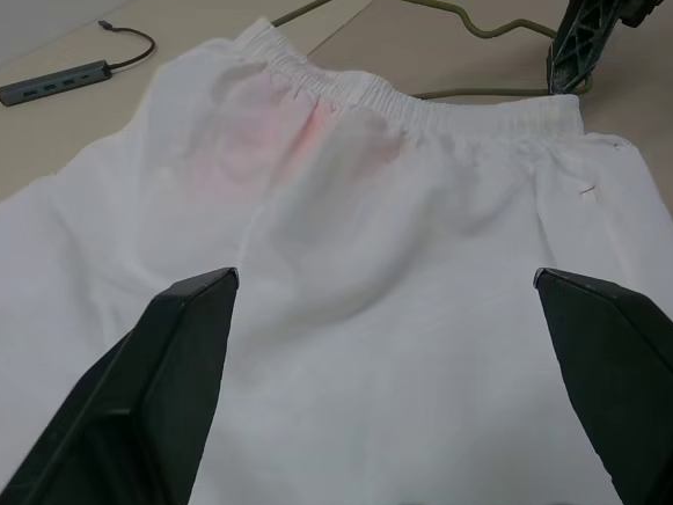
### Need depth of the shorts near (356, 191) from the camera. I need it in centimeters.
26.1

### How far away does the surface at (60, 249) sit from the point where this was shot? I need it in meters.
0.290

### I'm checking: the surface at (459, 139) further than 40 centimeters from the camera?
no

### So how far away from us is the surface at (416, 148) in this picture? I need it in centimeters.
28.8

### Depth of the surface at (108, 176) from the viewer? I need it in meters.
0.337

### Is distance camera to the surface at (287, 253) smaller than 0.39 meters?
yes

